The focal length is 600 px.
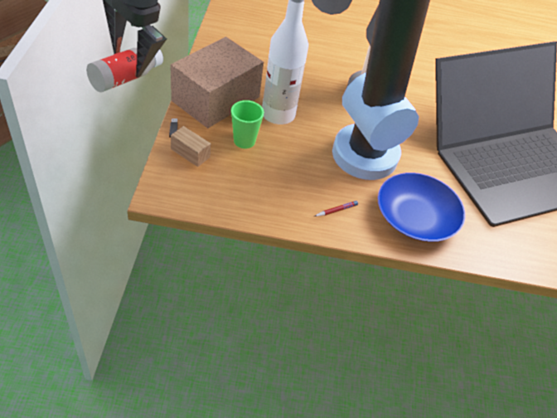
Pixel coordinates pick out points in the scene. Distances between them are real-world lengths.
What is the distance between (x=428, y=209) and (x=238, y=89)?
0.472 meters

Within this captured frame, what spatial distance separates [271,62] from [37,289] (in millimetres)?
1150

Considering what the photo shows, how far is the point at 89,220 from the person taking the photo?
1421mm

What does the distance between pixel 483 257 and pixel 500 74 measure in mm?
434

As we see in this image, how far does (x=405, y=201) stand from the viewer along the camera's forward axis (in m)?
1.207

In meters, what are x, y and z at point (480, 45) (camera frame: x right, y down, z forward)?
(0.547, -0.443, 1.615)

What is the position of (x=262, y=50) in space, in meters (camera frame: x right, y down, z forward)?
(-0.040, -0.394, 1.482)

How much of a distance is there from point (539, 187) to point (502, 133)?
15.9cm

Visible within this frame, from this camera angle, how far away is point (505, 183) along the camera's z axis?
1.264 m

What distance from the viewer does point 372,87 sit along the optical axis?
1100 millimetres

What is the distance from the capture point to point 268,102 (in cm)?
128.2

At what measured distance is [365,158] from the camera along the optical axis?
122.9cm

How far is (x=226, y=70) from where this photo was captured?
4.113 feet

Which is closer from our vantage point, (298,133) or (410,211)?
(410,211)

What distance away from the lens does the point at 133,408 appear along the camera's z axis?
1.688 m

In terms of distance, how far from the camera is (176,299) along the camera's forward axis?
6.319 feet

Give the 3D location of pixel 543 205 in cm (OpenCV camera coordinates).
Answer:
(55.0, -0.8, 123.8)

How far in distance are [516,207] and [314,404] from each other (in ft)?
2.875

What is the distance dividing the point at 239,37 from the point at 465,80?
0.567 meters
